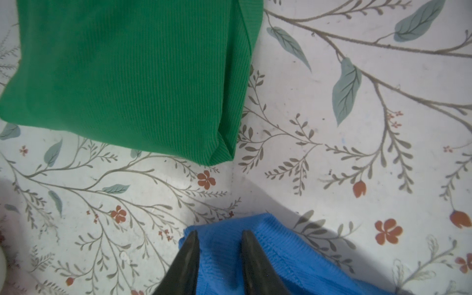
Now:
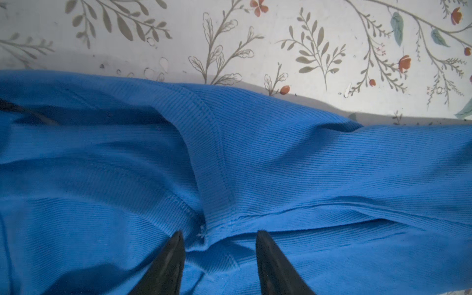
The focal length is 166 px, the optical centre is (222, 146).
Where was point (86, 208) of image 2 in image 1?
out of view
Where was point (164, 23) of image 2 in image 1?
[349, 260]
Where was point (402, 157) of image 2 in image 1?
out of view
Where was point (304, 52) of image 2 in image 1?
out of view
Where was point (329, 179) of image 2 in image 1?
out of view
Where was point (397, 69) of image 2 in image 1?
out of view
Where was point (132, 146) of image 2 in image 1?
out of view
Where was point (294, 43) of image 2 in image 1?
out of view
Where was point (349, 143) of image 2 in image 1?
out of view
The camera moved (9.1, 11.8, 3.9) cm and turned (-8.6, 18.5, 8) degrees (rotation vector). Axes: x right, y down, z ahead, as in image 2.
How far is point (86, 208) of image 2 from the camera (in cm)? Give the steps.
Match in image 1: out of view, so can't triangulate
Depth by eye: about 11.9 cm
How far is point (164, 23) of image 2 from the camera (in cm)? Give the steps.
Match in image 1: (349, 260)
Lens distortion: small, but non-square pixels can throw off triangulation
Depth by eye: about 10.7 cm
